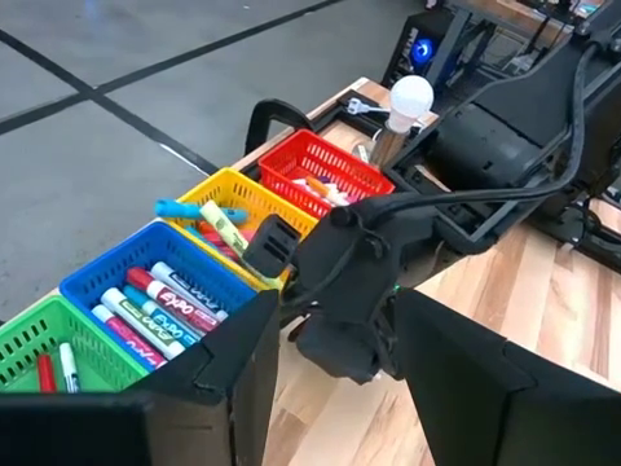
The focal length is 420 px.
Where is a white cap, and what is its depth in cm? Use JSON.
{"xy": [410, 97], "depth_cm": 56.0}
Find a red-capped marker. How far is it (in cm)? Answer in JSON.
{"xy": [166, 297], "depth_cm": 38.7}
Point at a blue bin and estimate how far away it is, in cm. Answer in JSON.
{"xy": [158, 245], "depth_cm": 42.1}
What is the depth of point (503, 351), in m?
0.071
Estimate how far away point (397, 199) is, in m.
0.246
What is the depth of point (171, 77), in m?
2.260
